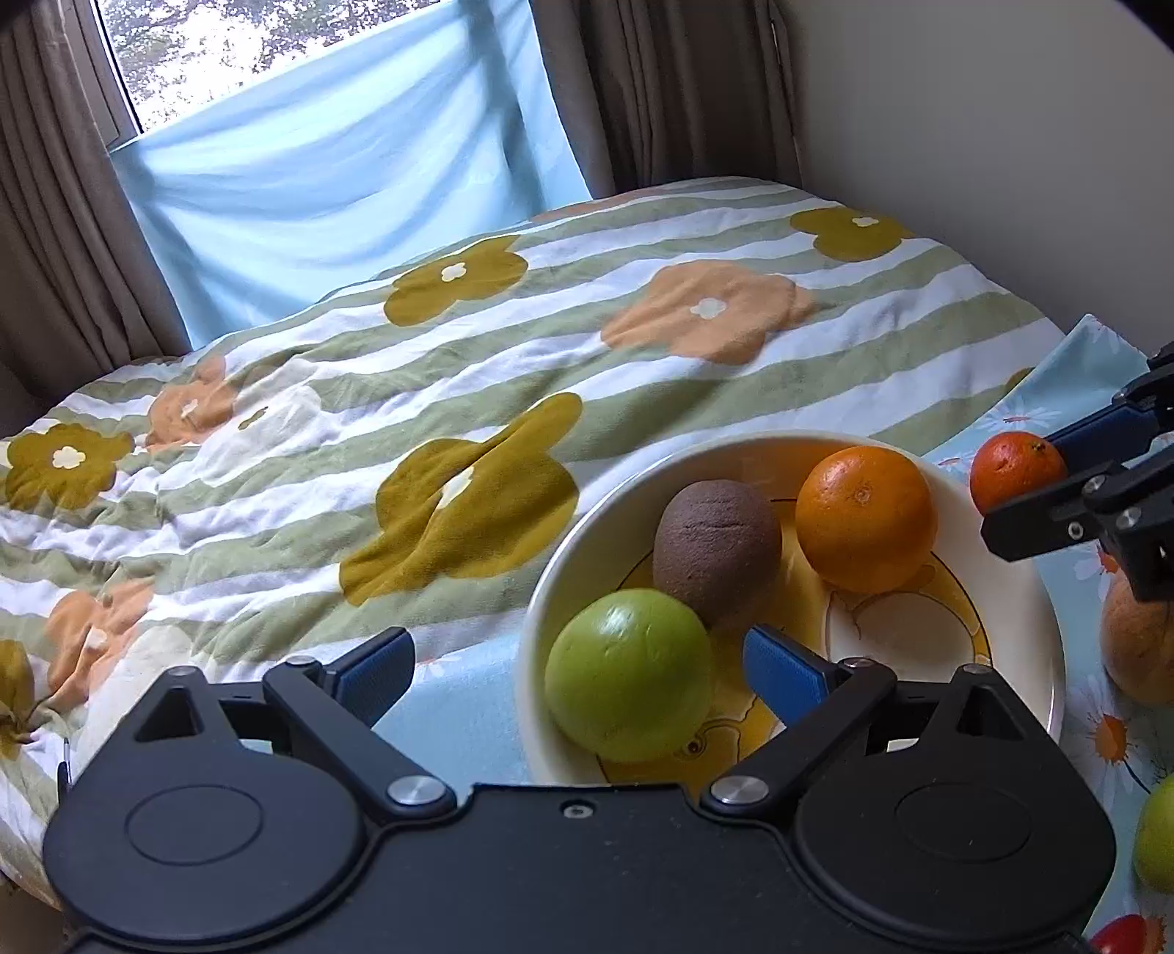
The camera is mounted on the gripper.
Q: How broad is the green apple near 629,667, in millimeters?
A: 52 mm
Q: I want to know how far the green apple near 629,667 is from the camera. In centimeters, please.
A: 15.5 cm
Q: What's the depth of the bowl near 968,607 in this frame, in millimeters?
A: 176 mm
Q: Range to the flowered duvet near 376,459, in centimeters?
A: 63.1 cm
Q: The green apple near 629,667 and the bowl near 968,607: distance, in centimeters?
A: 14.3 cm
